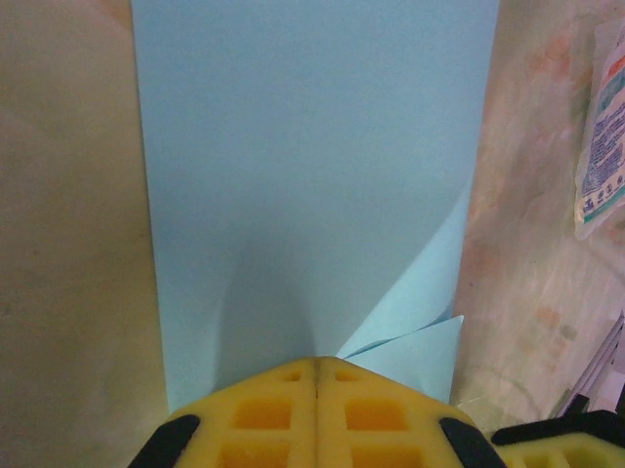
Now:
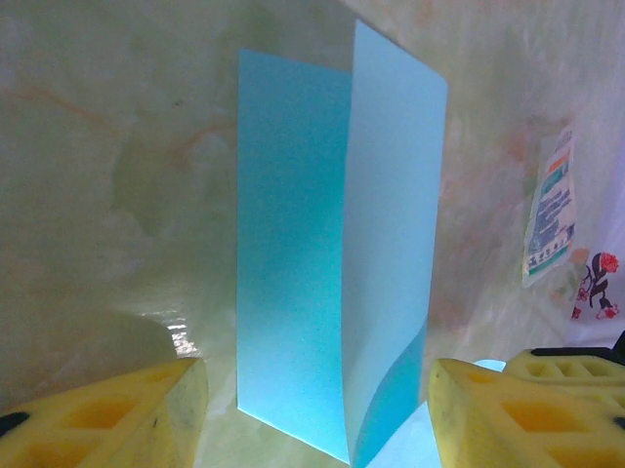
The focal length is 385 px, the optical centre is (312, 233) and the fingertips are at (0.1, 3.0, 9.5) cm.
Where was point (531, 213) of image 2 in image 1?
[584, 139]
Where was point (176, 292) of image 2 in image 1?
out of view
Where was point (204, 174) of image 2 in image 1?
out of view
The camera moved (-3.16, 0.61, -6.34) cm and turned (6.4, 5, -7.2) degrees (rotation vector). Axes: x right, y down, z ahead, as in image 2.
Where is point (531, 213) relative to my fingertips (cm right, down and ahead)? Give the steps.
In image 1: (584, 139)
Lens distortion: small
With the camera's turn undone = (584, 139) rotated by (-6.4, -5, 7.2) degrees = (539, 217)
Parallax in x = 539 − 531 = 8 px, too small to triangulate
Depth ≈ 28.6 cm
Right of the camera ≈ 16.5 cm
Down from the camera ≈ -1.6 cm
Offset = (right, down, depth) − fingertips = (16.5, -1.6, 28.6) − (0.1, 3.0, 9.5) = (16.4, -4.6, 19.1) cm
Between the fingers? no
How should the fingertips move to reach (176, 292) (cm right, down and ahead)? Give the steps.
In image 1: out of view, so can't triangulate
Depth ≈ 9.2 cm
Right of the camera = (x − centre x) × depth ÷ focal length = (176 − 312) × 9.2 ÷ 385 = -3.2 cm
Down from the camera = (y − centre y) × depth ÷ focal length = (292 − 233) × 9.2 ÷ 385 = 1.4 cm
Offset = (right, down, depth) − fingertips = (-3.2, 1.4, 9.2) − (0.1, 3.0, 9.5) = (-3.3, -1.6, -0.3) cm
Between the fingers? maybe
